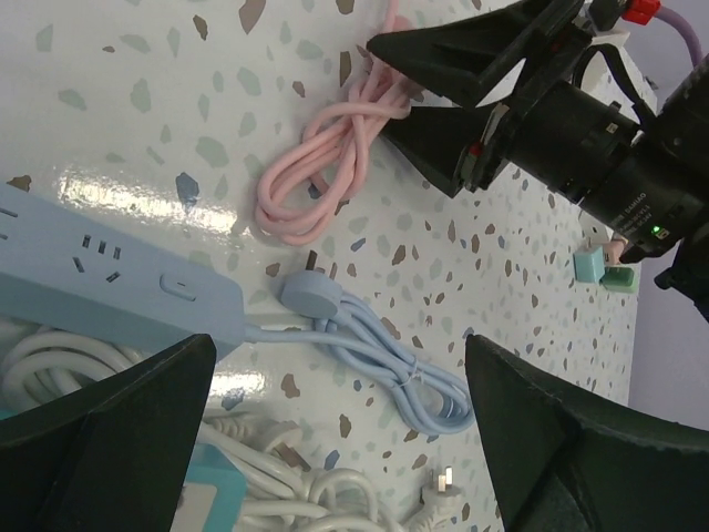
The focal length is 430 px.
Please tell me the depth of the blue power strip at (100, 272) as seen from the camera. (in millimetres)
177 millimetres

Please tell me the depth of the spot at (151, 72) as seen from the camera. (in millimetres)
220 millimetres

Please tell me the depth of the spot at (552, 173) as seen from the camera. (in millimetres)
260 millimetres

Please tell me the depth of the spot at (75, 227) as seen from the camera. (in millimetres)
181 millimetres

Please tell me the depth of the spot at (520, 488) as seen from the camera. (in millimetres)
100 millimetres

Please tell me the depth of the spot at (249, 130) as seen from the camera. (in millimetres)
259 millimetres

